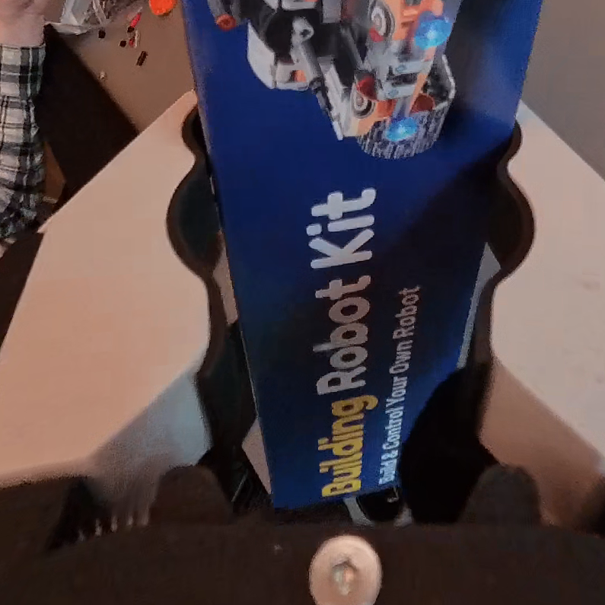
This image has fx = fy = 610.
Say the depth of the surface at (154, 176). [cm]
10.2 cm
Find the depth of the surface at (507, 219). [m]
0.101 m
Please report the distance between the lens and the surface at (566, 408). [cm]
6.9 cm
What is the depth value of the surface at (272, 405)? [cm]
15.4 cm
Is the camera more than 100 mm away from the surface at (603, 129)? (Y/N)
Y
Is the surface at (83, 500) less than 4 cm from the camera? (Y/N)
N
